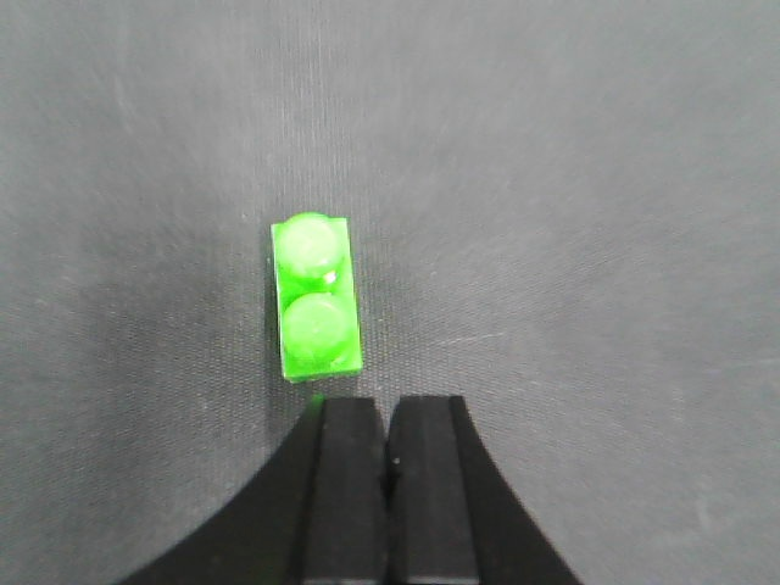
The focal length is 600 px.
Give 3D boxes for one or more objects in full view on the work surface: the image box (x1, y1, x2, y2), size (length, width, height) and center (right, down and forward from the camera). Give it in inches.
1. green toy brick: [272, 212, 362, 381]; [2.4, 1.2, 2.0]; [-1.2, 0.2, 9.8] in

